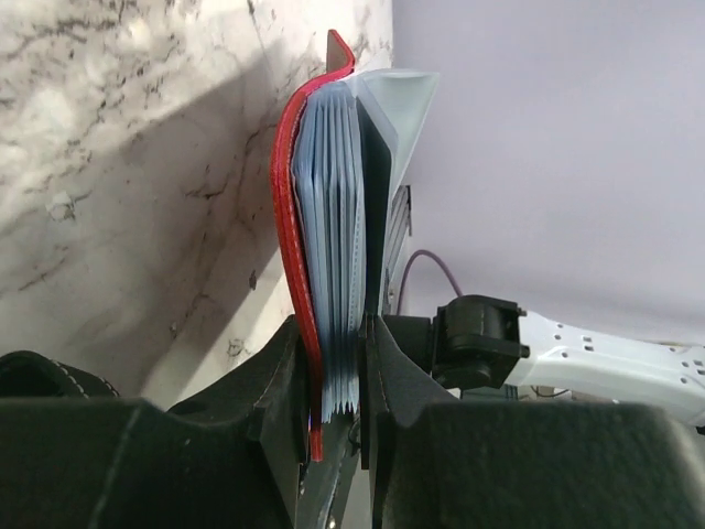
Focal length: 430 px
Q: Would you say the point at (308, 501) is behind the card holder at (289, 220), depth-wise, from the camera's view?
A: Yep
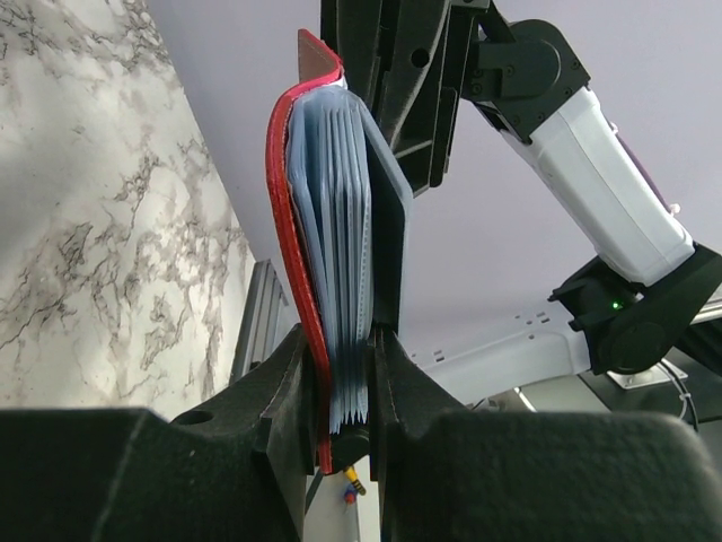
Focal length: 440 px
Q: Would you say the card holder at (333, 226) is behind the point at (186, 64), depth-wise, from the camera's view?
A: Nope
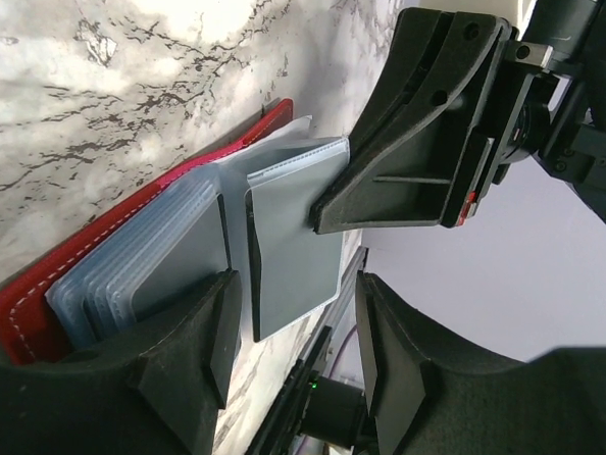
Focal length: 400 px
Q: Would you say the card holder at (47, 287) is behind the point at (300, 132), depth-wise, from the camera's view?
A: Nope
